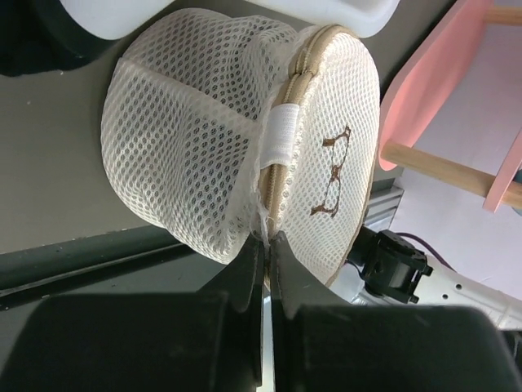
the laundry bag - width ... 18.1 centimeters
